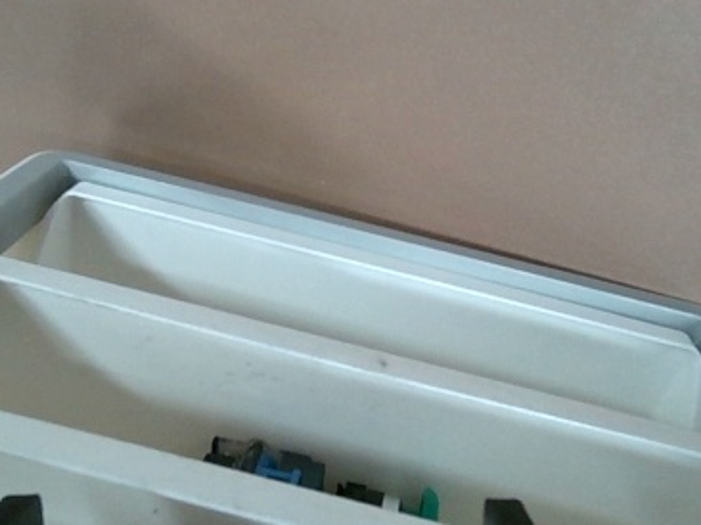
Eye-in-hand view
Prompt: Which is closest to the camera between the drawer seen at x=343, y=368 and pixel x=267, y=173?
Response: drawer seen at x=343, y=368

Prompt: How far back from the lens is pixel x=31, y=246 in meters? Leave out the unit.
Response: 0.264

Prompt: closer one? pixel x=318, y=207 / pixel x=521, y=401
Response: pixel x=521, y=401

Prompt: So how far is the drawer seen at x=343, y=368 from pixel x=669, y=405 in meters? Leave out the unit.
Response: 0.138

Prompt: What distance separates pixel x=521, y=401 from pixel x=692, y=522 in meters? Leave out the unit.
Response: 0.068

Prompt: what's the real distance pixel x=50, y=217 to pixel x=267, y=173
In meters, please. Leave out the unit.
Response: 0.086

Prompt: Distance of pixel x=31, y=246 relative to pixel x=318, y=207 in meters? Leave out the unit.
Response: 0.112

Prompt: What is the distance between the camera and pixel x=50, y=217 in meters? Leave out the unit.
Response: 0.270

